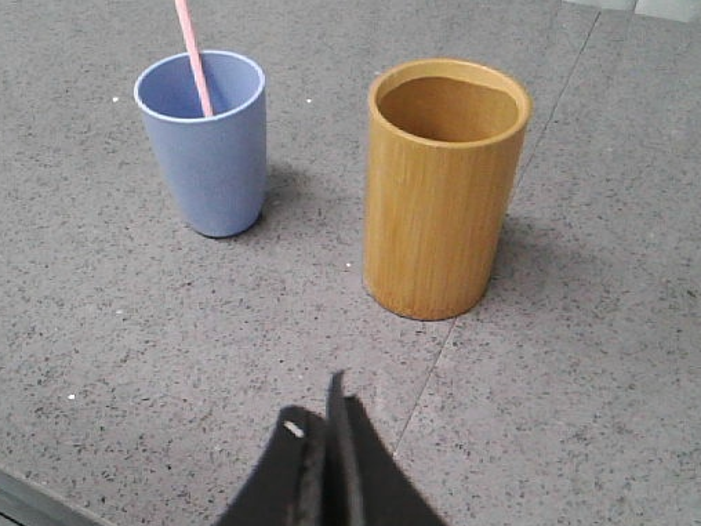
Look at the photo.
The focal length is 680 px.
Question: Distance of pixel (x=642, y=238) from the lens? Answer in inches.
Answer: The camera is 18.6in from pixel (x=642, y=238).

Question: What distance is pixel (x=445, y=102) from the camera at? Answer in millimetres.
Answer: 390mm from the camera.

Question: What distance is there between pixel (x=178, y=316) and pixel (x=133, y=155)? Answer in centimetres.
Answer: About 17.8cm, straight-line.

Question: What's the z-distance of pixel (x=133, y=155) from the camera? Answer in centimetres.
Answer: 53.4cm.

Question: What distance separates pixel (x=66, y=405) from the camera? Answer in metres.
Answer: Depth: 0.374m.

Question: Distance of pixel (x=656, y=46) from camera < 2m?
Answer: yes

